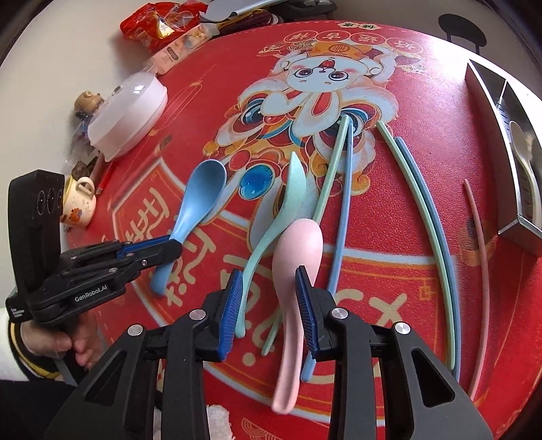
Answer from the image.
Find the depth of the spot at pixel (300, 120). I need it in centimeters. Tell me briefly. Close to 20.7 cm.
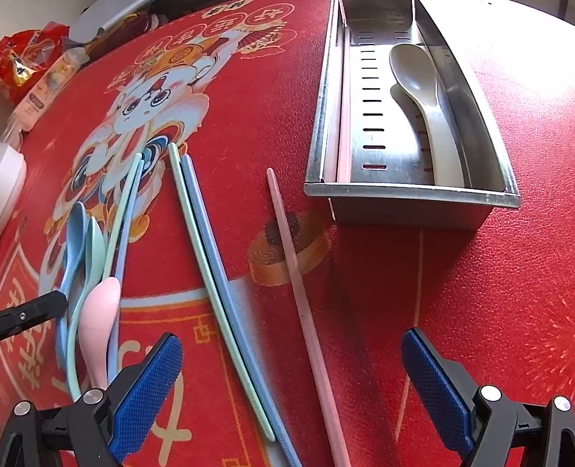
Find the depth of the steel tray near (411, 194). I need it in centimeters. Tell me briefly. Close to 10.9 cm.
